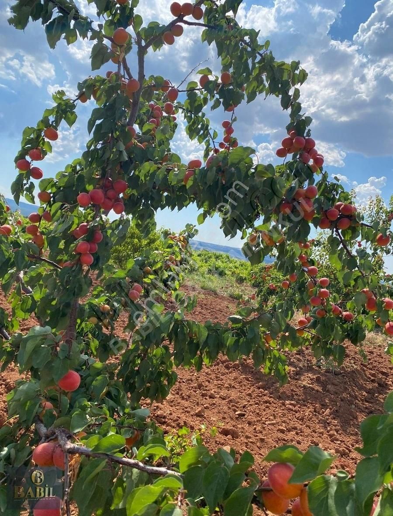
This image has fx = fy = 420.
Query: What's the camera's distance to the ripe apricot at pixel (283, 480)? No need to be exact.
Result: About 51 centimetres
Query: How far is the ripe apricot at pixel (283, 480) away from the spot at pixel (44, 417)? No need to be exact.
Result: About 35 centimetres
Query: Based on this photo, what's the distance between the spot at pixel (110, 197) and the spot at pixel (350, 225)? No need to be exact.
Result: About 41 centimetres
